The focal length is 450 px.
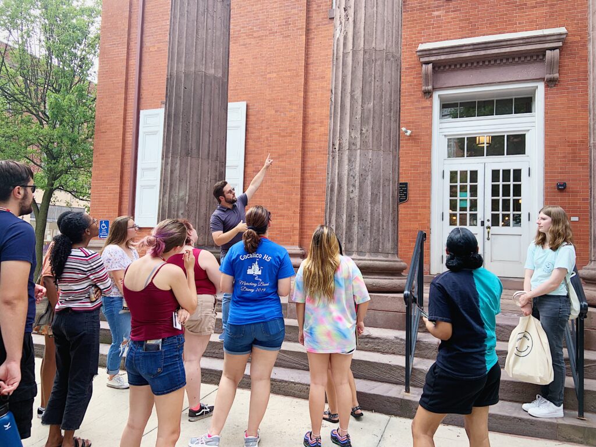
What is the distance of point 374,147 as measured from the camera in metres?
5.38

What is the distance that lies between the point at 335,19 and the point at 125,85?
836 centimetres

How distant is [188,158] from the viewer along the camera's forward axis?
659 cm

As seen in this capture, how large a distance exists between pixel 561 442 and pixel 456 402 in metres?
1.66

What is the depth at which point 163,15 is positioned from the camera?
11859 millimetres

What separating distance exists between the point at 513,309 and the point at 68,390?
4754mm

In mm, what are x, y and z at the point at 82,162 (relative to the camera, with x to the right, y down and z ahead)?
(-7177, -2049, 14906)

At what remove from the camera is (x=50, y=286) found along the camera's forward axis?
3.47m

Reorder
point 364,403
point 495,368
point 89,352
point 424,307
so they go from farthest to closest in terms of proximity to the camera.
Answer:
1. point 424,307
2. point 364,403
3. point 89,352
4. point 495,368

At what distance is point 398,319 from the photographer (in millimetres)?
5086

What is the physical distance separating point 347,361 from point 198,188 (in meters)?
4.07

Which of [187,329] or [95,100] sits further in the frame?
[95,100]

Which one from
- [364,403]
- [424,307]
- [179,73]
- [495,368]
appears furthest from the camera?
[179,73]

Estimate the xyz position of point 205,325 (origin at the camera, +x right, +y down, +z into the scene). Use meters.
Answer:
(-0.81, 0.88, 3.89)

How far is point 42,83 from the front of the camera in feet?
49.9

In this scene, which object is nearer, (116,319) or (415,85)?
(116,319)

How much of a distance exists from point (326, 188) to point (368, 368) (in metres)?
2.24

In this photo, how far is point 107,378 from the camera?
4.95 m

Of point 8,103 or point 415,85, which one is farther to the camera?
point 8,103

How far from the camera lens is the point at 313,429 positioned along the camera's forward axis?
3379 mm

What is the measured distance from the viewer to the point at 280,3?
34.7ft

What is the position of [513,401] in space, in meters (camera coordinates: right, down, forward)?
(1.91, 1.59, 3.97)

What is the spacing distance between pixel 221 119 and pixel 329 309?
446 cm
